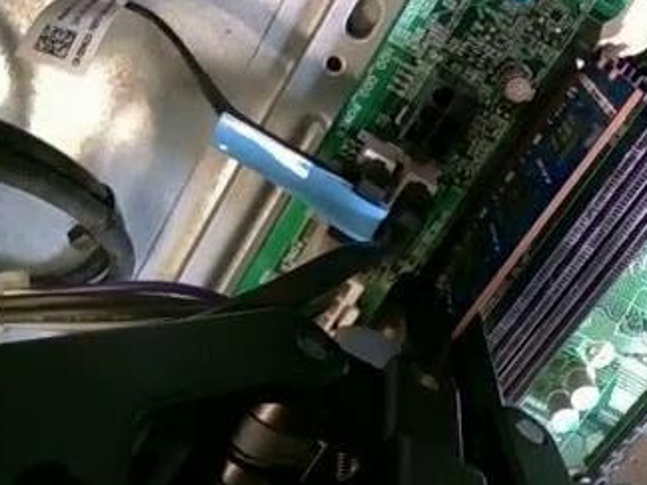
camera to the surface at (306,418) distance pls Approximately 3.7 inches
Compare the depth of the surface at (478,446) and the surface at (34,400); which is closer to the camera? The surface at (34,400)
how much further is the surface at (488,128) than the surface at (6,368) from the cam Approximately 3.3 inches
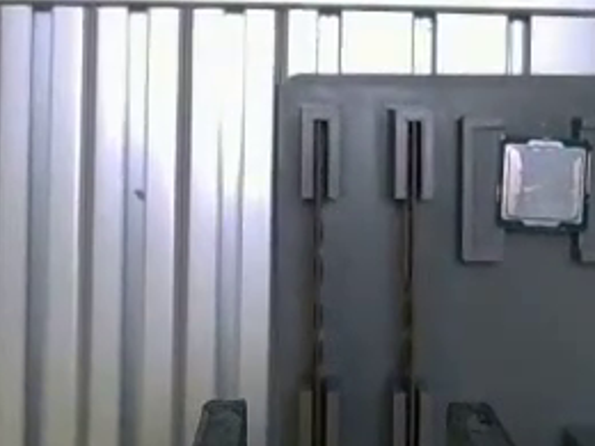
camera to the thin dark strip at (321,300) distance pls Approximately 14.5 inches
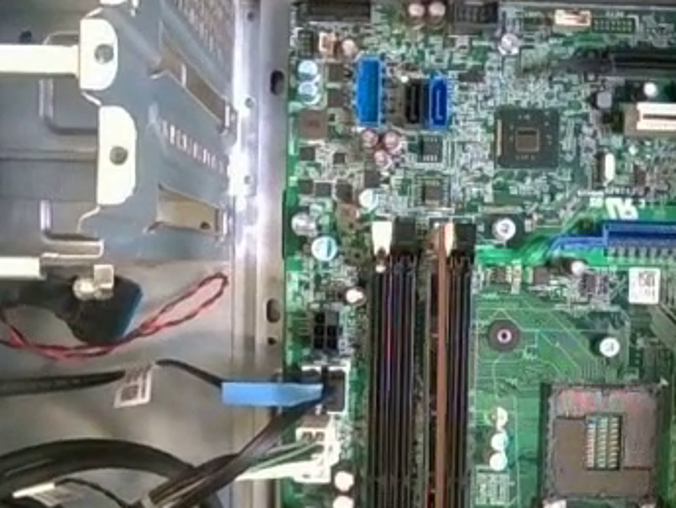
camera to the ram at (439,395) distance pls Approximately 10.8 inches
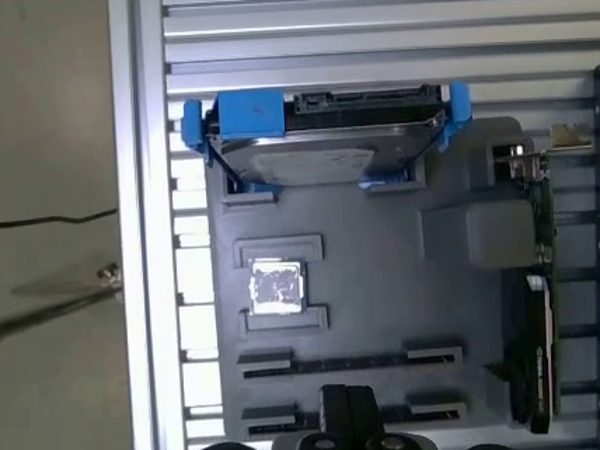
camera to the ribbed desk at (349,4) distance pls Approximately 15.1 inches
